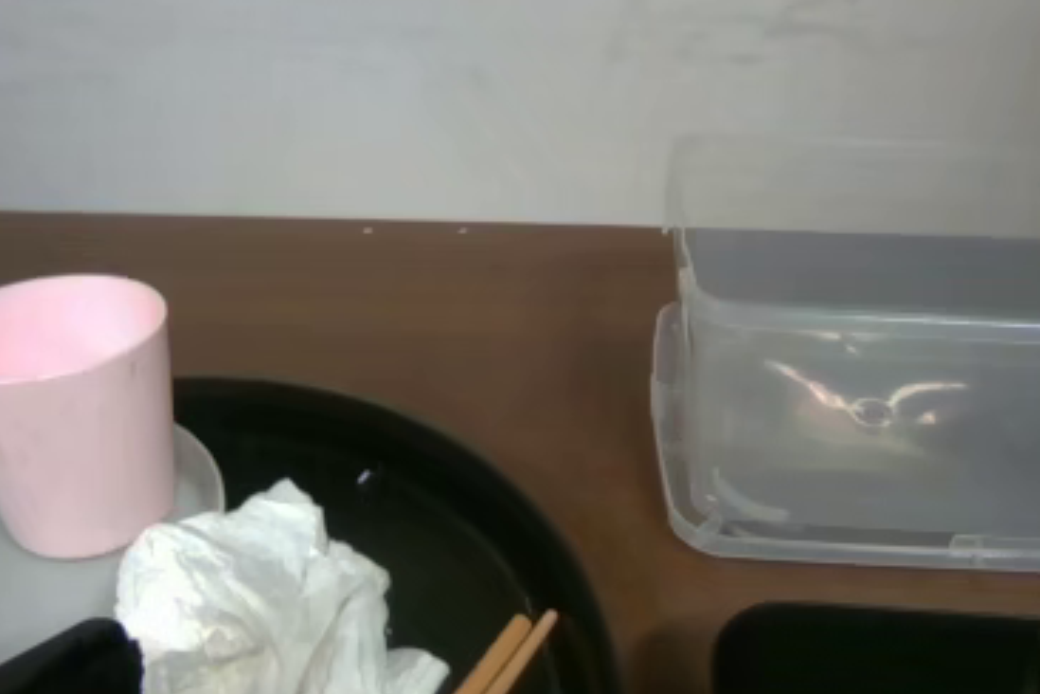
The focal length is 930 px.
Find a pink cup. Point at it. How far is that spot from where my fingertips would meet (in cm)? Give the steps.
Where the fingertips would meet: at (572, 671), depth ~ 9.5 cm
Pink cup: at (35, 337), depth ~ 33.8 cm
Ahead = object depth - fingertip depth = 33.8 - 9.5 = 24.3 cm
Right of the fingertips ~ -19.9 cm
Down from the fingertips ~ -3.3 cm
Straight-line distance = sqrt(ahead**2 + right**2 + down**2) = sqrt(24.3**2 + (-19.9)**2 + (-3.3)**2) = 31.6 cm
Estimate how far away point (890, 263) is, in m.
0.480
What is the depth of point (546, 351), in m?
0.483
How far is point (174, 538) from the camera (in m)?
0.289
